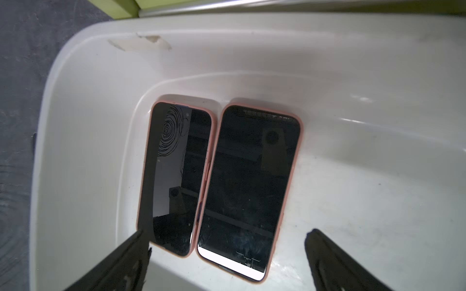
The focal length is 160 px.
Left or right: where is the pink-cased phone at pixel column 256, row 107 relative to the jaws?
Measured against the claw, the pink-cased phone at pixel column 256, row 107 lies right.
What's the distance from my viewpoint to the pink-cased phone at pixel column 256, row 107?
The pink-cased phone at pixel column 256, row 107 lies at roughly 15.0 cm from the camera.
How much should the hand move up or down, in its own frame, to line up with the pink-cased phone at pixel column 256, row 107?
The vertical component of the pink-cased phone at pixel column 256, row 107's offset from the gripper axis, in the wrist image, is 5.0 cm up.
